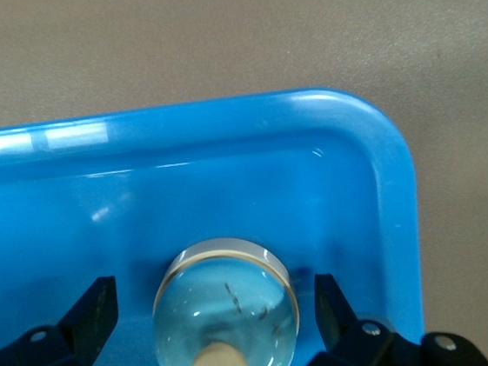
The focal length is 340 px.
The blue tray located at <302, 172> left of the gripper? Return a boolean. False
